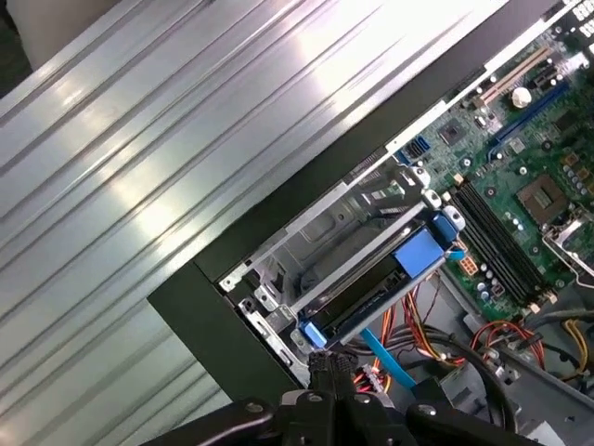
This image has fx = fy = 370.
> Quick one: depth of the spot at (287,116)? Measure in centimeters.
38.0 cm
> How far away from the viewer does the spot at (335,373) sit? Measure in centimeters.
14.4 cm
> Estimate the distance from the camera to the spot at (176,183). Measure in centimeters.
38.0 cm
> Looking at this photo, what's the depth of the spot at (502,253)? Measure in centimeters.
36.6 cm
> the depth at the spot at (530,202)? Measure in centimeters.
36.7 cm
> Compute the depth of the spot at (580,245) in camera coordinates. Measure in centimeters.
37.0 cm
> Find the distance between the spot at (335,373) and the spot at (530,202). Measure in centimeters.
32.5 cm
